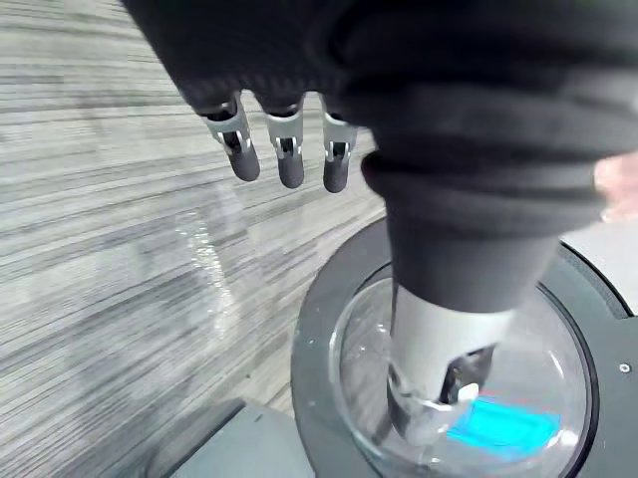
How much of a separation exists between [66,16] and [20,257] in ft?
1.12

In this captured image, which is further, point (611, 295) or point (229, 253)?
point (229, 253)

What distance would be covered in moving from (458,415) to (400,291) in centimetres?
8.6

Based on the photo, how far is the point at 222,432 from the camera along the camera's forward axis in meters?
0.58

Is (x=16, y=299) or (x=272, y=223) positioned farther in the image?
(x=272, y=223)

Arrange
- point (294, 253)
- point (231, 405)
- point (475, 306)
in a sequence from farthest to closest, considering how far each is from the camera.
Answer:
point (294, 253)
point (231, 405)
point (475, 306)

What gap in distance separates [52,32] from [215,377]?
599 mm

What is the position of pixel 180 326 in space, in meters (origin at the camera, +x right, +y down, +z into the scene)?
(-0.256, 0.136, 0.534)

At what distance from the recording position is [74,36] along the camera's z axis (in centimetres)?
42.6

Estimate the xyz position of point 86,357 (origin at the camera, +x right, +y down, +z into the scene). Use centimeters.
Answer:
(-34.0, 15.3, 42.9)

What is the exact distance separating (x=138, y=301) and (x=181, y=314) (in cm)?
7.7

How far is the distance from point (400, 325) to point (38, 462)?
0.56 meters

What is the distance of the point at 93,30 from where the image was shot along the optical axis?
1.452 feet

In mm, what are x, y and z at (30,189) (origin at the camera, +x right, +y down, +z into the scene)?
(-382, -77, 388)

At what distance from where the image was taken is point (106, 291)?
17.68 inches

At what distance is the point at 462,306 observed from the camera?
6.9 cm

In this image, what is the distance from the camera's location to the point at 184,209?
0.54 metres

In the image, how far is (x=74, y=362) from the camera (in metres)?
0.42

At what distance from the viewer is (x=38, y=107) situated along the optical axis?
0.40m

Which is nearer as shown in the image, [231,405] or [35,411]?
[35,411]

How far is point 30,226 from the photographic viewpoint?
38.7 cm

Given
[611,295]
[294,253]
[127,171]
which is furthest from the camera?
[294,253]

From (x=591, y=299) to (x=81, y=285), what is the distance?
0.61m
